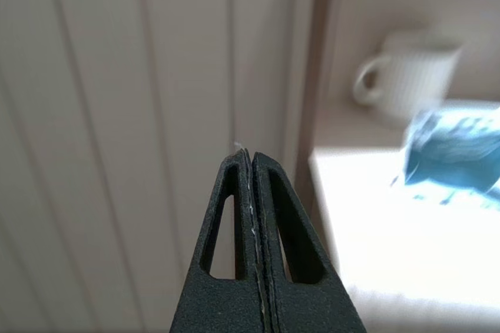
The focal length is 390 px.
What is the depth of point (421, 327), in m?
0.323
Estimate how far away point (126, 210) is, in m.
0.756
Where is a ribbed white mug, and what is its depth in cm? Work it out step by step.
Location: (413, 64)
Opposite edges: (365, 61), (447, 89)
Span in pixels = √((447 − 365)² + (89 − 61)²) = 87 px
Actual span ≈ 10.7 cm
Depth = focal length × actual span ÷ span in pixels = 390 × 10.7 ÷ 87 = 48.0 cm
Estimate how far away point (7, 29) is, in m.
0.534
